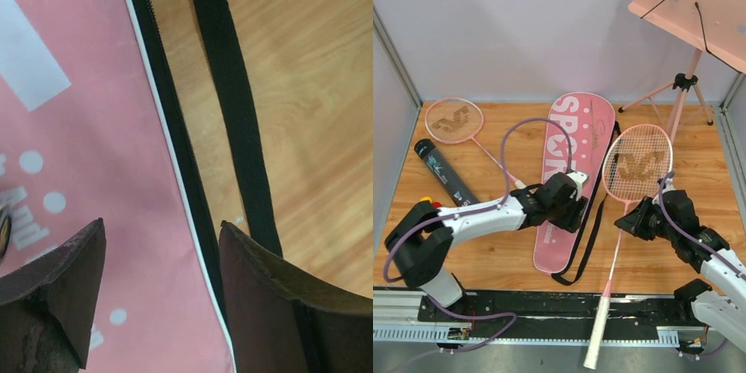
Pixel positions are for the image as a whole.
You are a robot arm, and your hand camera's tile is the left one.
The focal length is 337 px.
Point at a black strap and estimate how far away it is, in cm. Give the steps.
Pixel: (238, 116)
Opposite edges: (226, 131), (257, 123)
Size in pixels = √((257 - 226)² + (131 - 123)²) = 32 px
Physical size ≈ 1.9 cm
Distance from the camera = focal length · physical size / size in pixels = 337 · 1.9 / 32 = 20.0 cm
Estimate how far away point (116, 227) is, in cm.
18.5
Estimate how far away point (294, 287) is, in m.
0.080
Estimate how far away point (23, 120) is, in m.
0.163
